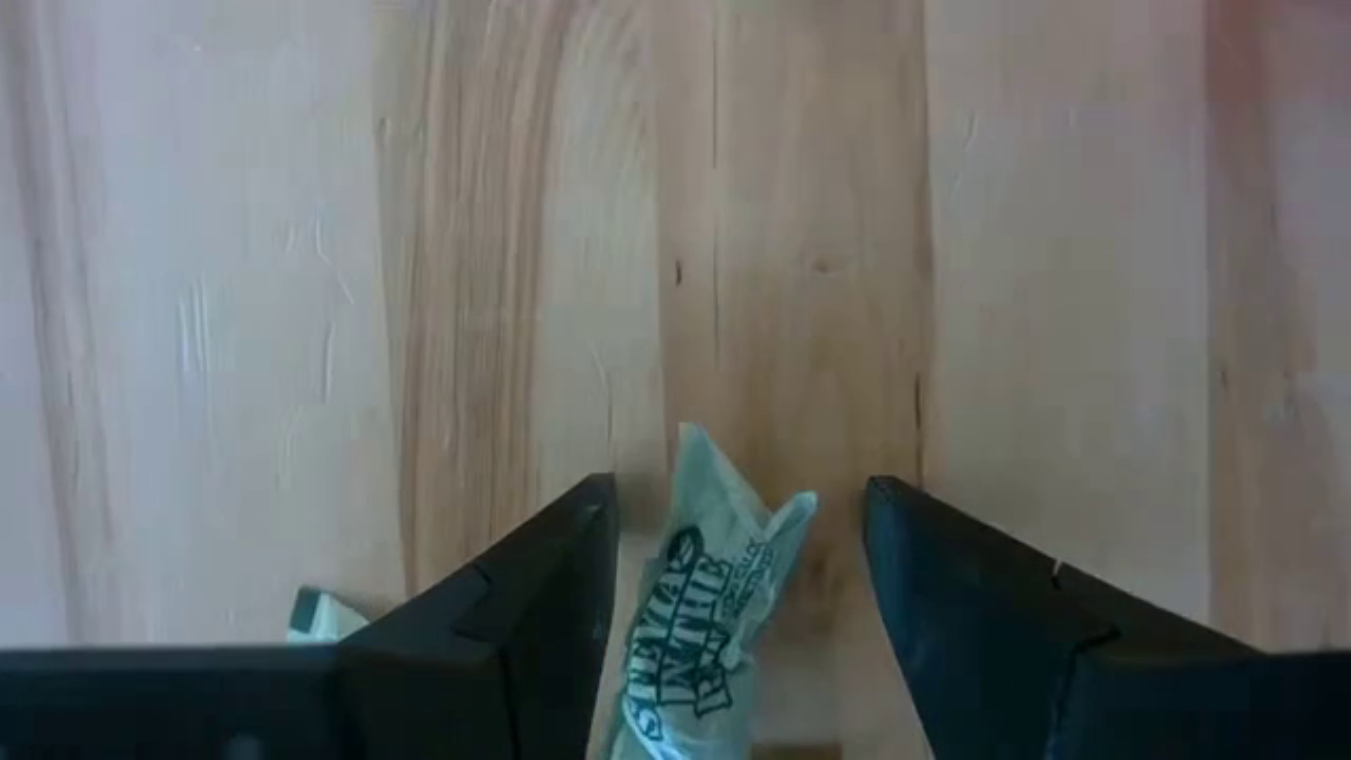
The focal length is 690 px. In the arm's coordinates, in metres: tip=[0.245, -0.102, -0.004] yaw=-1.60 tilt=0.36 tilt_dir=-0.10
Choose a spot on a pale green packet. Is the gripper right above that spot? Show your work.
Pale green packet: at (714, 579)
Going straight down, the gripper lands at: (745, 505)
Error right in the image ≈ -0.006 m
Error up in the image ≈ -0.009 m
Image right, in the arm's axes = (cos(yaw), sin(yaw)) = (cos(-1.60), sin(-1.60)) = (-0.029, -1.000)
Image up, in the arm's axes = (-sin(yaw), cos(yaw)) = (1.000, -0.029)
Move = error right * image right + error up * image up = -0.006 * (-0.029, -1.000) + (-0.009) * (1.000, -0.029) = (-0.009, 0.006) m
Target = tip + move = (0.245, -0.102) + (-0.009, 0.006) = (0.236, -0.096) m
Length of the move = sqrt((-0.009)^2 + 0.006^2) = 0.011 m
Lined up (within 0.02 m)? 0.011 < 0.02, so yes
